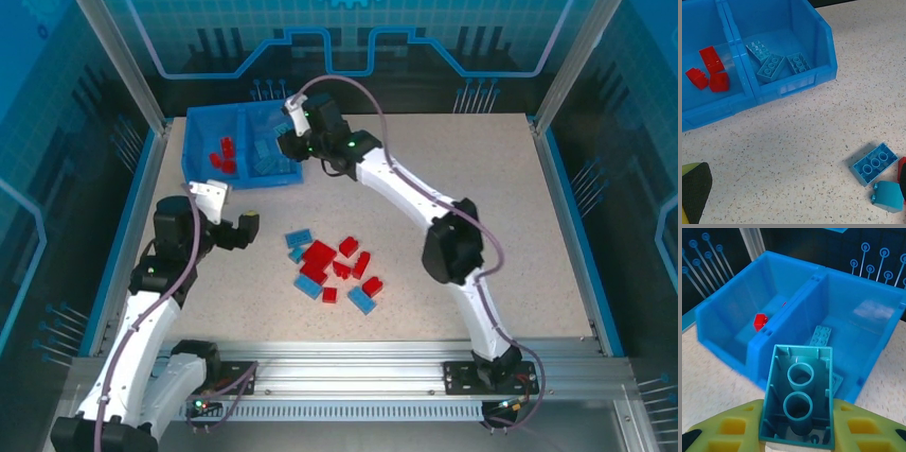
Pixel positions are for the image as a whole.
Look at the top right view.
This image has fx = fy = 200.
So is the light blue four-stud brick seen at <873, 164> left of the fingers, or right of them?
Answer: I'm going with right.
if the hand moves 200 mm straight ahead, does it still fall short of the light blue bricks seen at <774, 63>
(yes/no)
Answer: Yes.
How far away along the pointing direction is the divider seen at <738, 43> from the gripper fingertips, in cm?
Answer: 24.5 cm ahead.
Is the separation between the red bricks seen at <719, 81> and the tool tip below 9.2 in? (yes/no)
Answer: No.
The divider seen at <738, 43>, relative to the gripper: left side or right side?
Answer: Easy: left.
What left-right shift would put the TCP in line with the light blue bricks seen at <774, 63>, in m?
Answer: 0.064 m to the left to line up with the light blue bricks seen at <774, 63>.
